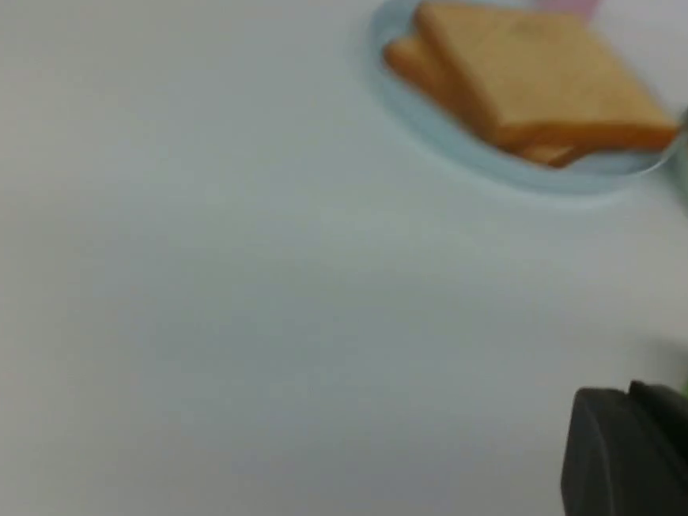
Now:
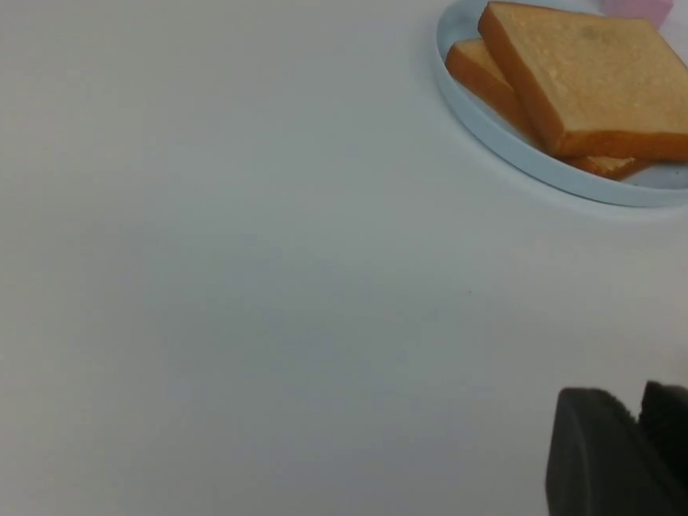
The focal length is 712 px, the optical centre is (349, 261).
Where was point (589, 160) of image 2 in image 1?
[530, 149]
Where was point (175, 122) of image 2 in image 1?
[106, 133]
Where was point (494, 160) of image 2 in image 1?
[436, 156]
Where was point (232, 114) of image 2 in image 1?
[166, 121]
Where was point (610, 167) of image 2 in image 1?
[550, 156]
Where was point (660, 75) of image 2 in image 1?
[593, 65]
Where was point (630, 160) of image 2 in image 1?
[569, 148]
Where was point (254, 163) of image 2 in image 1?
[191, 171]
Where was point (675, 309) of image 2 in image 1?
[620, 294]
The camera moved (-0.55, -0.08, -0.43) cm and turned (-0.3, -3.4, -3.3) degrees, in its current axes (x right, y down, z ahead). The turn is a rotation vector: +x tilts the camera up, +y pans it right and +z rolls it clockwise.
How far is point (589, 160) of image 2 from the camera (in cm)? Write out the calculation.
Match in image 1: (530, 149)
Lens distortion: small
Corrected for the turn = (530, 149) rotated by (0.3, 3.4, 3.3) degrees = (582, 155)
Parallax in x = 582 - 589 = -7 px, too small to triangulate
Depth: about 35.9 cm
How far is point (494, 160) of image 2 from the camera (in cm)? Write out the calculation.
Match in image 1: (436, 156)
Lens distortion: small
Corrected for the turn = (436, 156) rotated by (0.3, 3.4, 3.3) degrees = (485, 158)
Parallax in x = 485 - 494 = -9 px, too small to triangulate
Depth: about 37.1 cm
